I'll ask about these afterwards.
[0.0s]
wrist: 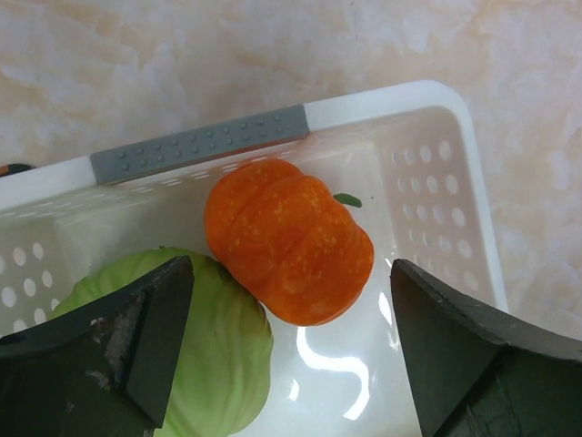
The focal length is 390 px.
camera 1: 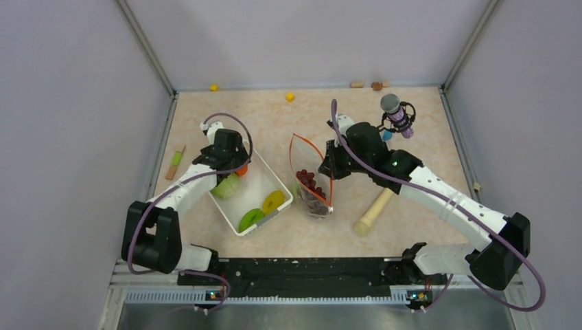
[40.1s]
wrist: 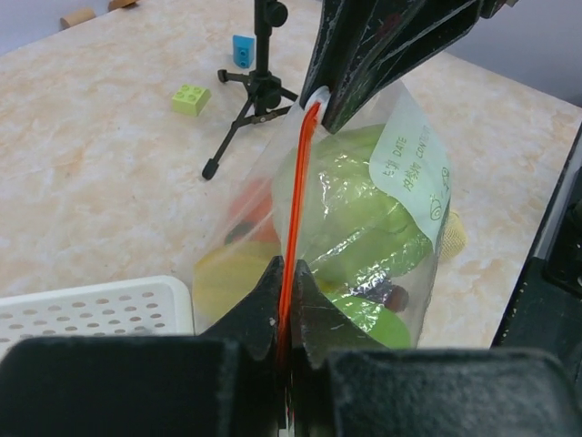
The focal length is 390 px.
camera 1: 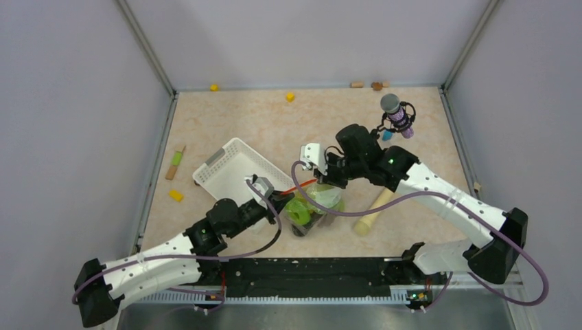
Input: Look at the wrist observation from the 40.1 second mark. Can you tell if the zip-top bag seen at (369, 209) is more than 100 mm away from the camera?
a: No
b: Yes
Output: b
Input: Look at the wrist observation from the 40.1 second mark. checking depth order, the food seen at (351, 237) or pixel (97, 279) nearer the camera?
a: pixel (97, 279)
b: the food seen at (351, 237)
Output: b
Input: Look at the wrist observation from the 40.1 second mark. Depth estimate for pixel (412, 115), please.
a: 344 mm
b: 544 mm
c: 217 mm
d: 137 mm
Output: c
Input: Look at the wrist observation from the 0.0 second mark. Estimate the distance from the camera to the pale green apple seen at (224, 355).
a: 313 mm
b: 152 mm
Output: b
